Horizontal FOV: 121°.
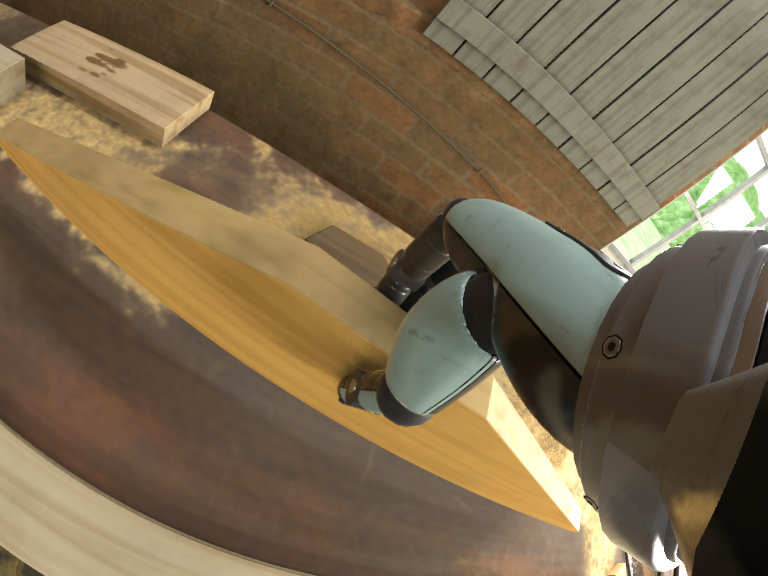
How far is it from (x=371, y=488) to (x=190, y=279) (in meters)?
0.229

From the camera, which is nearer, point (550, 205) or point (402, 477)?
point (402, 477)

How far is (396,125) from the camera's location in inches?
39.96

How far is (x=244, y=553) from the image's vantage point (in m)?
0.201

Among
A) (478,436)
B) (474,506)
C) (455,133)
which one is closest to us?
(478,436)

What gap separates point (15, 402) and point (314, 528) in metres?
0.246

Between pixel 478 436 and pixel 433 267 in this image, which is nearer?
pixel 433 267

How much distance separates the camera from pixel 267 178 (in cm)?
38.3

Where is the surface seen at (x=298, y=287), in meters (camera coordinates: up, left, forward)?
(0.000, 0.034, 0.140)

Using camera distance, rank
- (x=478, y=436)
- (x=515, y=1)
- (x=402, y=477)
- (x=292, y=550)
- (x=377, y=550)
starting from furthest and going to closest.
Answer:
1. (x=515, y=1)
2. (x=402, y=477)
3. (x=377, y=550)
4. (x=292, y=550)
5. (x=478, y=436)

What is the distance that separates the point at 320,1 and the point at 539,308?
1057 mm

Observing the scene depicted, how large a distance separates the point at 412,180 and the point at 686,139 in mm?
898

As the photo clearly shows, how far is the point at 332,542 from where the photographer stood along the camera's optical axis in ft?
0.783

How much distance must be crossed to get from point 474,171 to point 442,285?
42.31 inches

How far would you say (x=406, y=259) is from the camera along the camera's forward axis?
0.535ft

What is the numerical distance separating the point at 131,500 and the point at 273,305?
0.613 feet

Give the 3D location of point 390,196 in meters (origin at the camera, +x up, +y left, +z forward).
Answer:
(0.312, -0.022, 1.218)

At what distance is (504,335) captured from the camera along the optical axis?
0.249ft

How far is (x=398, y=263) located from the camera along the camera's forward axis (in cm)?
16.8

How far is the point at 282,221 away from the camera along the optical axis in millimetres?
367

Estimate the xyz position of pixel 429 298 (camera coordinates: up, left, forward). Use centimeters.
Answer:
(-0.3, -1.2, 9.8)

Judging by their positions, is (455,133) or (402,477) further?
(455,133)

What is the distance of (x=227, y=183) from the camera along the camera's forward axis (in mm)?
349
